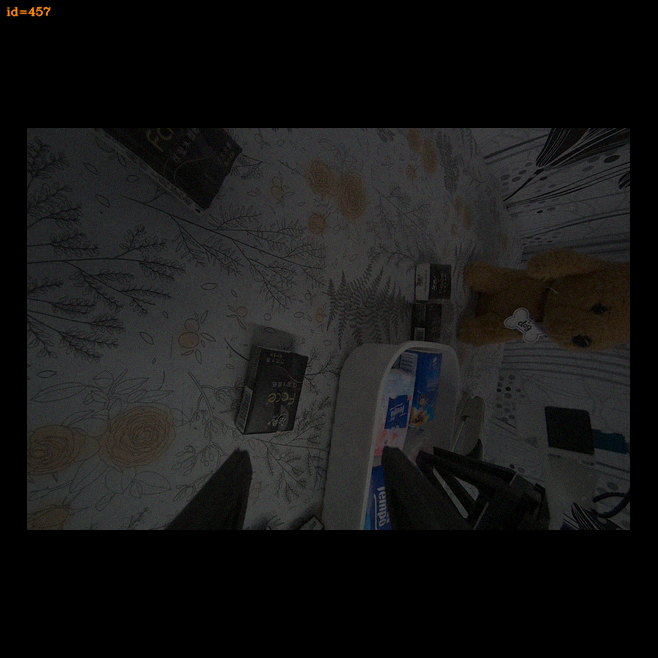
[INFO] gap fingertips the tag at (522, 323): 44.0 centimeters
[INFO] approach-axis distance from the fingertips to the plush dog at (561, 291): 25.0 centimeters
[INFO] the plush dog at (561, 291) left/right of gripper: right
